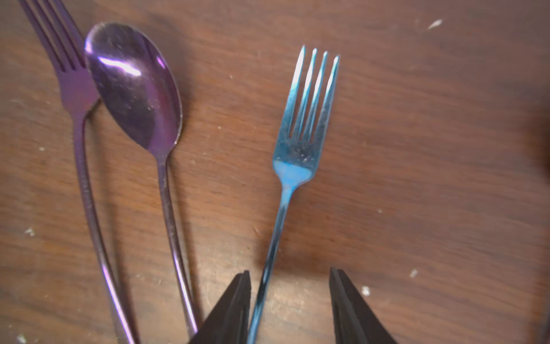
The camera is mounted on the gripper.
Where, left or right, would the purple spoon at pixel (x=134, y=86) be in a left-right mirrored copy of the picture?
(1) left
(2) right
(2) right
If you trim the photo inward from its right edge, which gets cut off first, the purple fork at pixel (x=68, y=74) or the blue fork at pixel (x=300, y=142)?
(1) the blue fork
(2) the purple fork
(1) the blue fork
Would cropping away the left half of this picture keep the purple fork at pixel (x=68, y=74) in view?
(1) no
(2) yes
(1) no
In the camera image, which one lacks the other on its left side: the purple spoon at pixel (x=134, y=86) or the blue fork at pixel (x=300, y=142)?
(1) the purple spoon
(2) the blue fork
(1) the purple spoon
